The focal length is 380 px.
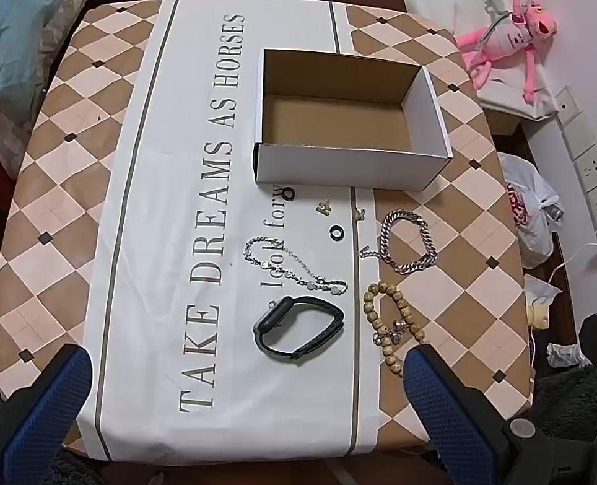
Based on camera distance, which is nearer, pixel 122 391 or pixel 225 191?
pixel 122 391

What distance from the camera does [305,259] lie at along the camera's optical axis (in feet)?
1.151

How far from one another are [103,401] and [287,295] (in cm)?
19.2

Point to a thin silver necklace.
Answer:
(292,265)

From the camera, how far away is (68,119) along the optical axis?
0.366 metres

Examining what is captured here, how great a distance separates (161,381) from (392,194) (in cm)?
28.8

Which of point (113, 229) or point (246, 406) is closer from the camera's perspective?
point (246, 406)

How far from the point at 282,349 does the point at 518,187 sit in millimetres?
723

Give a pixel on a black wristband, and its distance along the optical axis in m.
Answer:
[298, 327], 0.330 m

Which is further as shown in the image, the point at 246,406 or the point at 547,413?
the point at 547,413

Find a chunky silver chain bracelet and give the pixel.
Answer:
(408,241)

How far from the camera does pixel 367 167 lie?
343 millimetres

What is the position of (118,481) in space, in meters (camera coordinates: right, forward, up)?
(-0.347, 0.599, -0.495)

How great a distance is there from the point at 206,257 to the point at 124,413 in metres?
0.161

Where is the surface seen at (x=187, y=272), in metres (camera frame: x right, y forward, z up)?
(-0.099, 0.331, -0.027)

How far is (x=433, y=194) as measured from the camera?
1.295ft

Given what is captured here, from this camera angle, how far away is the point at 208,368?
306mm

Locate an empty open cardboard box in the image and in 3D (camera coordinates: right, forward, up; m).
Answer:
(351, 126), at (0.061, 0.406, 0.128)

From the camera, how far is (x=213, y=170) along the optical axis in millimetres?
368

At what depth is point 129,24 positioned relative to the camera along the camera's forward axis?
1.404 ft

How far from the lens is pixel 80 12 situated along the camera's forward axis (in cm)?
50.6

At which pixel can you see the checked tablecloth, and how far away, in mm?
[131,212], 341 mm

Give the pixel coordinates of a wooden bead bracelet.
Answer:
(391, 327)
